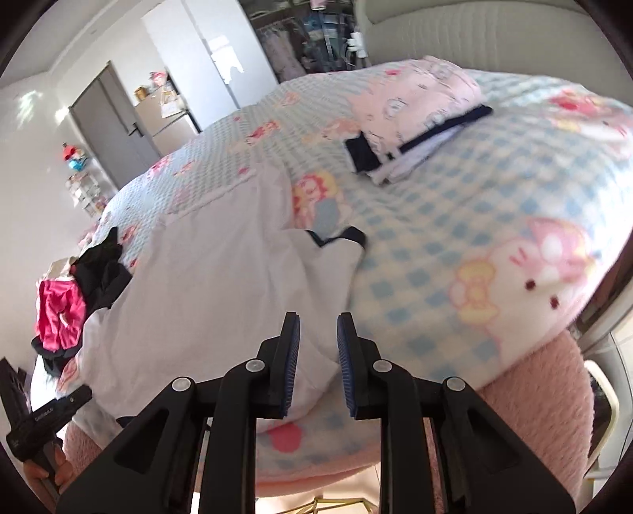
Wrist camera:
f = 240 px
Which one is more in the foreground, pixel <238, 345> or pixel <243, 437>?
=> Pixel <243, 437> is the nearer one.
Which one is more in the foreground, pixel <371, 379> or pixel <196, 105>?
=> Pixel <371, 379> is the nearer one.
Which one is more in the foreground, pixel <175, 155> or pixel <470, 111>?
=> Pixel <470, 111> is the nearer one.
